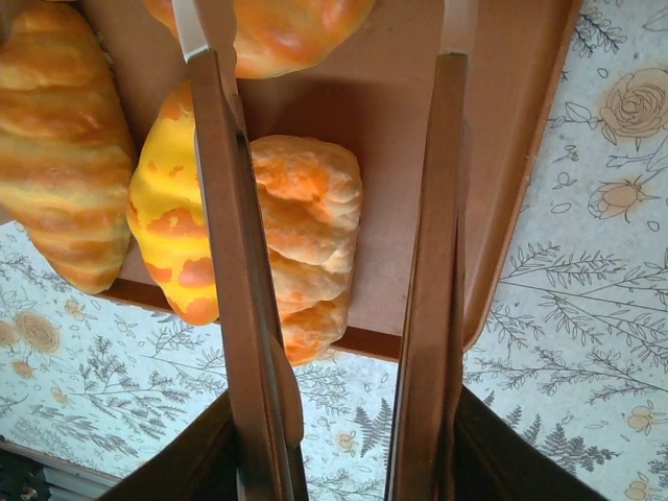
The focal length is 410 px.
- Who's farther from the camera here, the spot at x=215, y=473 or the spot at x=289, y=187?
- The spot at x=289, y=187
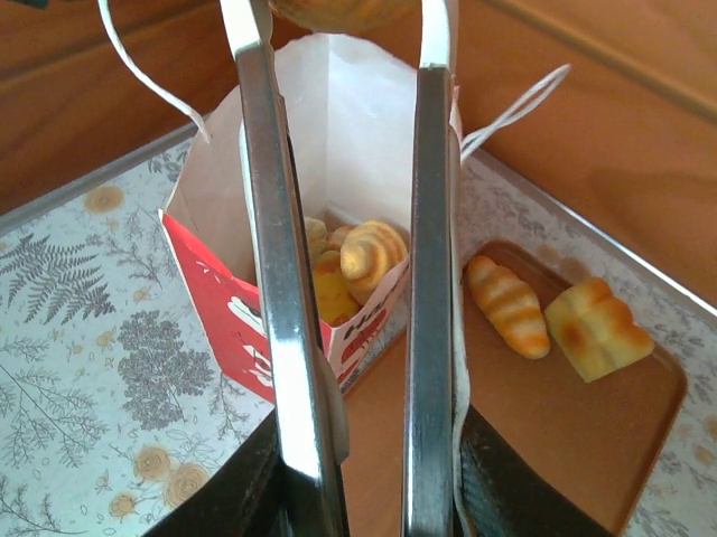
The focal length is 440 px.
- Who's farther from the camera here, the spot at x=599, y=387 or the spot at x=604, y=269?
- The spot at x=604, y=269
